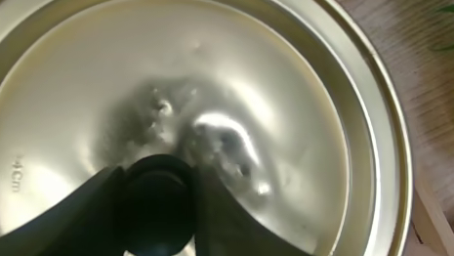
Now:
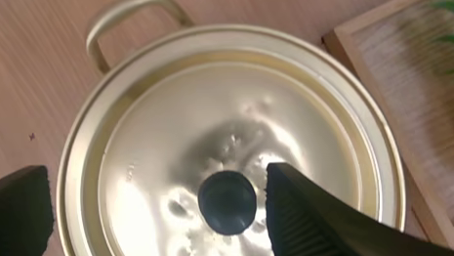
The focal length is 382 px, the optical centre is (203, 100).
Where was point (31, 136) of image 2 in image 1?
out of view
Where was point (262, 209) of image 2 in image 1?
hidden
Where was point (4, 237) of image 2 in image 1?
on the gripper
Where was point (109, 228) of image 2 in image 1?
hidden
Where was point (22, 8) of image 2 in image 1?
out of view
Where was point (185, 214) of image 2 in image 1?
hidden
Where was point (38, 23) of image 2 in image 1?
out of view
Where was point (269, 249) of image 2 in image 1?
out of view
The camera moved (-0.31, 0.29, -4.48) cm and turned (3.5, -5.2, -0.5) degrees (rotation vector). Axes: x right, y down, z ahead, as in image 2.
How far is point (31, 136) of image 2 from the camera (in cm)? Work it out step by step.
In image 1: out of view, so can't triangulate
Depth ≈ 26.9 cm
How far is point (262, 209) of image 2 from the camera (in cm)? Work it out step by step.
In image 1: hidden, so can't triangulate
Depth ≈ 18.4 cm
